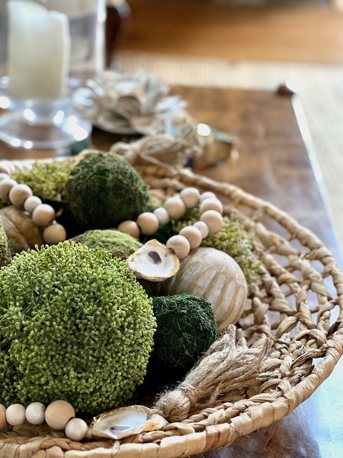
depth of the wooden bead garland located at (177, 212) (inches) ... 35.3
viewer distance to the dark green moss ball located at (179, 336) (inches) ... 28.4
the dark green moss ball located at (179, 336) real-world length (inches) ... 3.2
